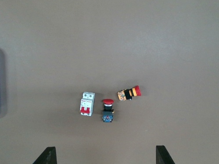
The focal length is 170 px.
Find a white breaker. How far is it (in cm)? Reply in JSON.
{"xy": [87, 103], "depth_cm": 55.5}
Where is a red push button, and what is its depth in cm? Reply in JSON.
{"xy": [108, 109], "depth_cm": 59.5}
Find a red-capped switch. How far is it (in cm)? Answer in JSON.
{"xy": [129, 93], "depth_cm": 58.3}
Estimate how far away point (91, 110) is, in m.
0.565
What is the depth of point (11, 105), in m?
0.631
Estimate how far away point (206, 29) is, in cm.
56.5
